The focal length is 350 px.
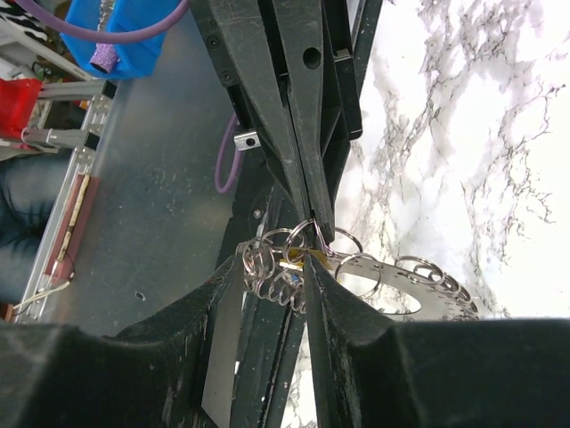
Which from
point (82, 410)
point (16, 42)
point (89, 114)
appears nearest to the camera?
point (82, 410)

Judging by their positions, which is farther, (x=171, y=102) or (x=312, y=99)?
(x=171, y=102)

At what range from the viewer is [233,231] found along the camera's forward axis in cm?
50.5

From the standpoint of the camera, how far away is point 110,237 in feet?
2.054

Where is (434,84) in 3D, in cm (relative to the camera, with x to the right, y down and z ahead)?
(17.9, -16.1, 42.4)

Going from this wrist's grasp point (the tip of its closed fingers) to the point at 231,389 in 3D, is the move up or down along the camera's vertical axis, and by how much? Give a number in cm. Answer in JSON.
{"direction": "down", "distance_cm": 3.7}

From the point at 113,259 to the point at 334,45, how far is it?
1.851ft

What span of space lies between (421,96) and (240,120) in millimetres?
301

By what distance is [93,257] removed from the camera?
63.5 cm

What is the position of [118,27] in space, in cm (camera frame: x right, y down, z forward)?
(-29.1, -32.5, 59.7)

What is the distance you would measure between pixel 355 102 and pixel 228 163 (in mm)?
365

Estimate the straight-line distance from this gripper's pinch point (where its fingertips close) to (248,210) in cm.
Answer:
35.7

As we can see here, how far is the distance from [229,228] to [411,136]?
0.901 ft

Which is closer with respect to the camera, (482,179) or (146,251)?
(482,179)

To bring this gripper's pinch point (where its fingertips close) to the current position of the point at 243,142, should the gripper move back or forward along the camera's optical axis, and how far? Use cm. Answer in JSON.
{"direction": "forward", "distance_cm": 7.0}

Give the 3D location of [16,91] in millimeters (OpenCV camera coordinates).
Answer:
(-647, -297, 826)

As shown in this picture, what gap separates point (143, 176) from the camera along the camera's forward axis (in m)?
0.625

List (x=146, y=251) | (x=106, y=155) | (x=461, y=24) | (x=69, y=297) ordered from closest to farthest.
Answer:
(x=461, y=24) < (x=146, y=251) < (x=69, y=297) < (x=106, y=155)

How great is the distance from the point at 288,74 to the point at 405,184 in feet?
0.946

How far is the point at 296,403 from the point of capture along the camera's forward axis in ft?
1.336

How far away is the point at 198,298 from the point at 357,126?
0.492 feet

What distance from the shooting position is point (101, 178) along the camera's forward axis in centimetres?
68.3

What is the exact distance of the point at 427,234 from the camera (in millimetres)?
387

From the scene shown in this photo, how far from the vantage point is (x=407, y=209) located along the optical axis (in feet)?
1.321

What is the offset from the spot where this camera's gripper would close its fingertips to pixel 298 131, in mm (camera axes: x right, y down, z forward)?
(11, -58, 9)

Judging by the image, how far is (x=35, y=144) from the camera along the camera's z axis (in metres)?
0.814

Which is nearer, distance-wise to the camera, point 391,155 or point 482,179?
point 482,179
